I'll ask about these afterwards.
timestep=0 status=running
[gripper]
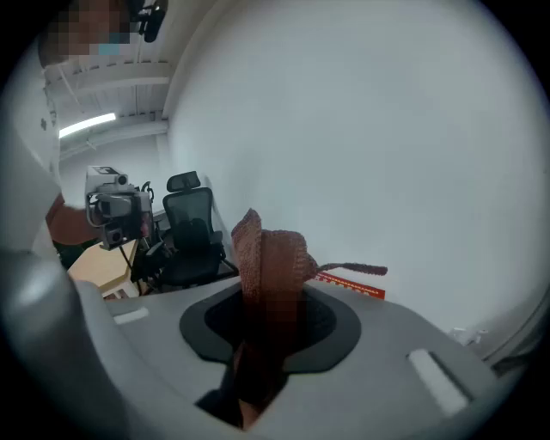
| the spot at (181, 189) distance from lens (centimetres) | 101.5 |
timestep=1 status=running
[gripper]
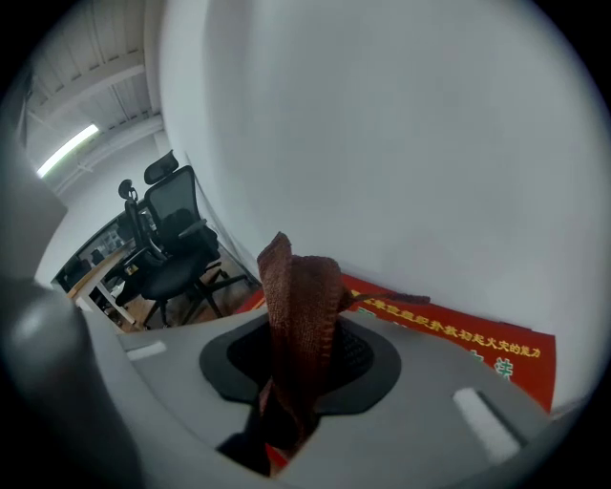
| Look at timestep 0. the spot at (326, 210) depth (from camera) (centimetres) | 46.6 |
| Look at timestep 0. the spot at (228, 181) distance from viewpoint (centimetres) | 83.7 |
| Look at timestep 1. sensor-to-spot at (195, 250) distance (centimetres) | 71.2 |
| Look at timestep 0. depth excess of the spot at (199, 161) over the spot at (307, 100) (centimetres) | 69.2 |
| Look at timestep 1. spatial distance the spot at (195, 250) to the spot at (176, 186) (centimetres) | 46.3 |
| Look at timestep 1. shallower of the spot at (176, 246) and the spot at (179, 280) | spot at (179, 280) |
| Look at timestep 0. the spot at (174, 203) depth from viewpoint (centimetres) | 100.2 |
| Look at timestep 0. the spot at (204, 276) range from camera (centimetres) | 79.3 |
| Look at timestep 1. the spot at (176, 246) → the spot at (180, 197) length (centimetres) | 32.6 |
